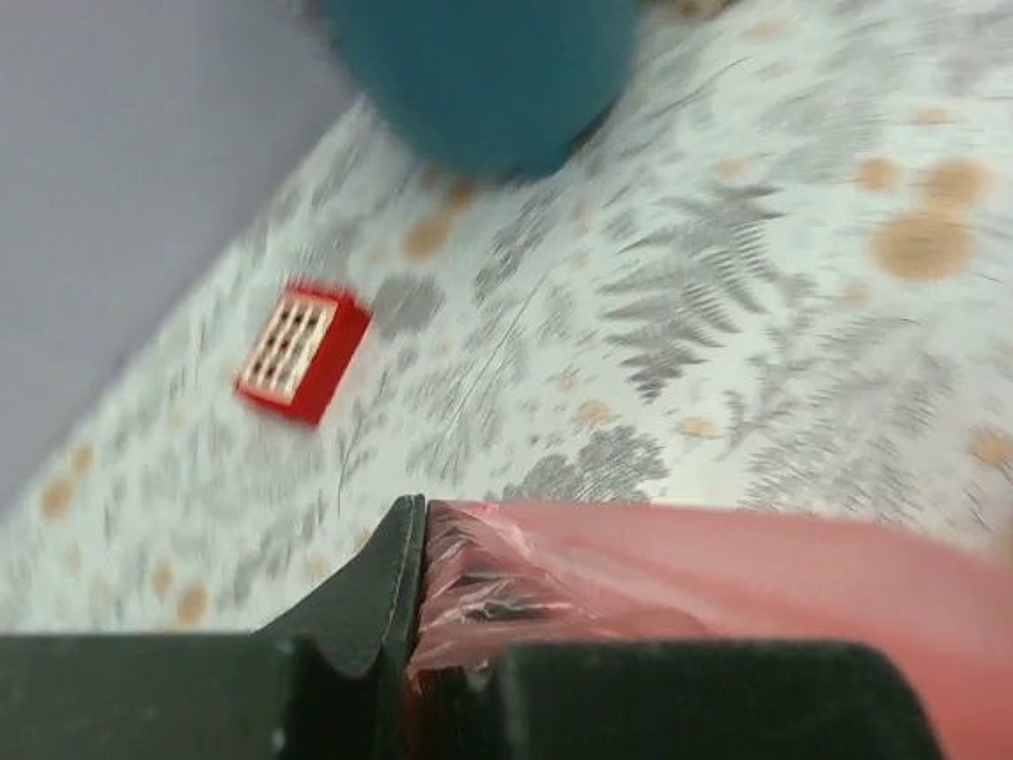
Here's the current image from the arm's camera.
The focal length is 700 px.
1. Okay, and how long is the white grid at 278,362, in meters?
Approx. 0.084 m.
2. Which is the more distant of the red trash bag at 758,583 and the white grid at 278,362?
The white grid.
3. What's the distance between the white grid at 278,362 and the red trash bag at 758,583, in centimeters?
Approx. 35.4 cm.
